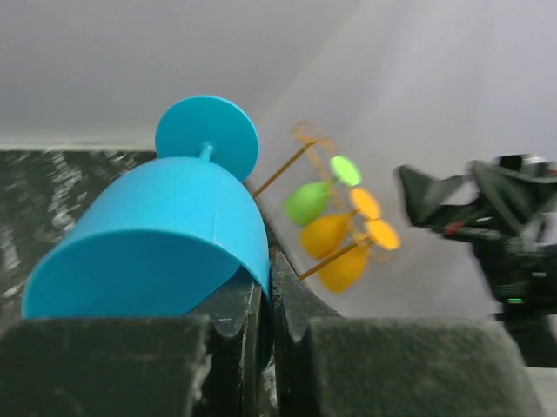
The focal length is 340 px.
Q1. Checking: how far is point 412,37 from my camera right now? Use centimeters. Return JSON.
A1. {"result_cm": 74.4}

Q2. Can you tell how far point 58,16 is from the camera? Use centimeters. Return JSON.
A2. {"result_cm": 53.7}

Q3. Identify the one closer to the camera: point 540,320 or point 61,37. Return JSON.
A3. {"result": "point 540,320"}

Q4. depth check: point 477,261 beyond point 422,49? Return JSON.
A4. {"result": false}

